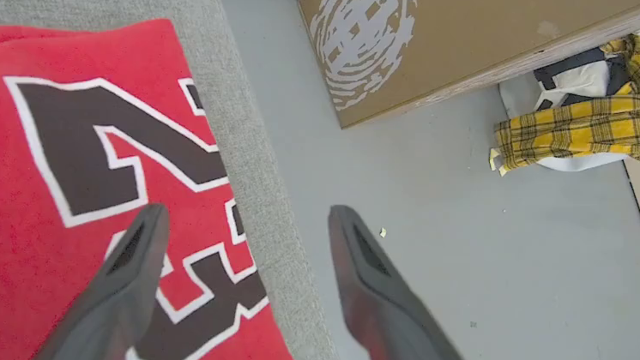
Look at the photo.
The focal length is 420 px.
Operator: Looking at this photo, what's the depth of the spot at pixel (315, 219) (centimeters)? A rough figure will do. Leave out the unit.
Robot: 66
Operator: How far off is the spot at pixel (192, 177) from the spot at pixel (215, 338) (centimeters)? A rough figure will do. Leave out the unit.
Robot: 6
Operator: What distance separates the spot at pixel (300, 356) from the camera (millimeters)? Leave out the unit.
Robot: 189
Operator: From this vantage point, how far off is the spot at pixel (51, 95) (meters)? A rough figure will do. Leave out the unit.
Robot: 0.13
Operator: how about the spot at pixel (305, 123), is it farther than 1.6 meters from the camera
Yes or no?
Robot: No.
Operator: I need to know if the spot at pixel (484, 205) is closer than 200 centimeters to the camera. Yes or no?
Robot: Yes.
